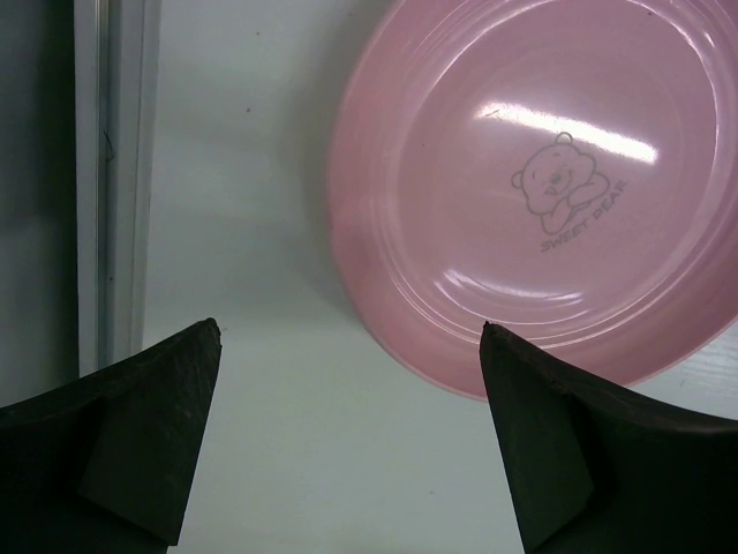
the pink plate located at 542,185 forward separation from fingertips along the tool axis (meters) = 0.070
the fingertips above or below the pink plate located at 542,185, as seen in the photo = below
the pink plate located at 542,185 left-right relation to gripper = right
